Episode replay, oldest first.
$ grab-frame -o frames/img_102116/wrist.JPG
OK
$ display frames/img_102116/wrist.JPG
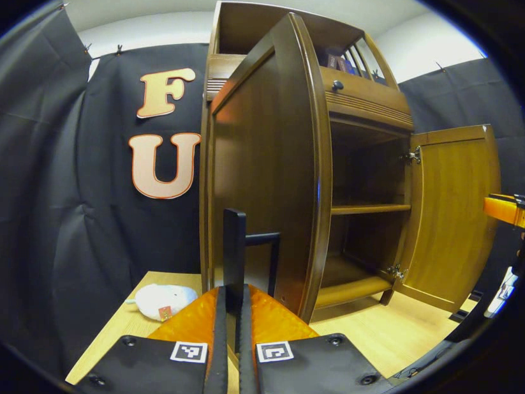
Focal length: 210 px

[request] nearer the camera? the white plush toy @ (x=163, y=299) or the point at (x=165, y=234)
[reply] The white plush toy @ (x=163, y=299)
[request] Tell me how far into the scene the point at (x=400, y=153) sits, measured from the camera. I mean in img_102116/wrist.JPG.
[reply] 20.5 in
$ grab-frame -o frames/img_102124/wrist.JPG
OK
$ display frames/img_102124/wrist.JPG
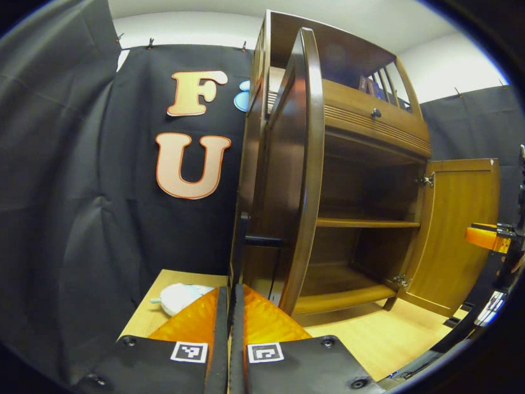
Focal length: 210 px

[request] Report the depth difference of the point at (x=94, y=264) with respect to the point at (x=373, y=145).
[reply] 5.2 in
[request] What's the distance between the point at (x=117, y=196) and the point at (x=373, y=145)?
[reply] 39.5 in
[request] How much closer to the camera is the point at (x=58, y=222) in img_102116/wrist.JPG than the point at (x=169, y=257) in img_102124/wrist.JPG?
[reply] 15.5 in
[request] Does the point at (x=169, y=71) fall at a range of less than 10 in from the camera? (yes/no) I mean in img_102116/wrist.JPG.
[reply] No
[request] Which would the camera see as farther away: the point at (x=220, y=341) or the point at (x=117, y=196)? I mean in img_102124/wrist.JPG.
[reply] The point at (x=117, y=196)
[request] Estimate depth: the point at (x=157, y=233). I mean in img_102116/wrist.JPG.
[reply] 33.3 in
